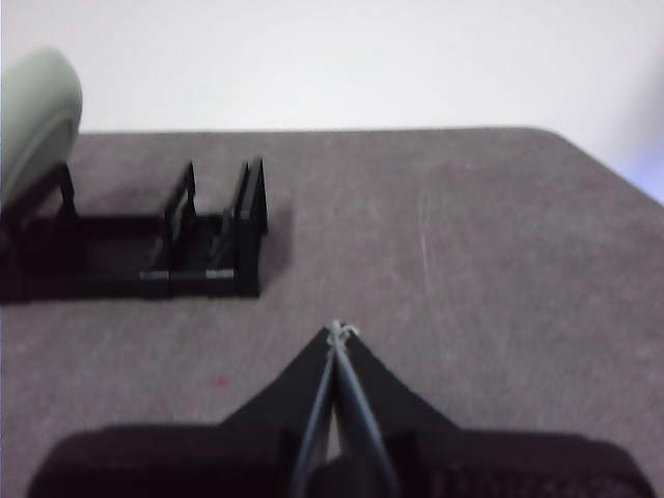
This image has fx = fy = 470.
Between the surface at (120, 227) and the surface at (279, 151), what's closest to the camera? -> The surface at (120, 227)
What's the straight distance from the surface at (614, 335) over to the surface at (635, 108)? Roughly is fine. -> 565 millimetres
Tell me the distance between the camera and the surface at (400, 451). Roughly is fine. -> 66 millimetres
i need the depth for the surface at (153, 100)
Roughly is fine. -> 695 millimetres
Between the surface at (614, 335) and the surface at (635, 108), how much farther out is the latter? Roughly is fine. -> 405 millimetres
